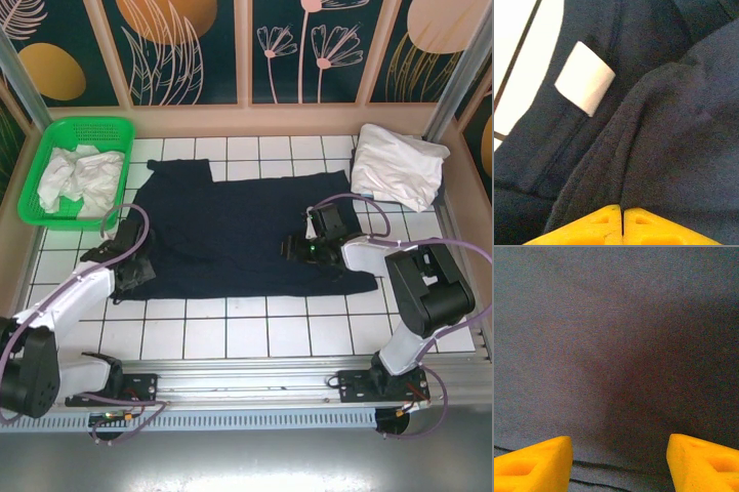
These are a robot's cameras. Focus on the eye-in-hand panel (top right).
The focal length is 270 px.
the white neck label at (585, 79) distance to camera = 0.129 m
the white neck label at (585, 79) width across = 0.023 m
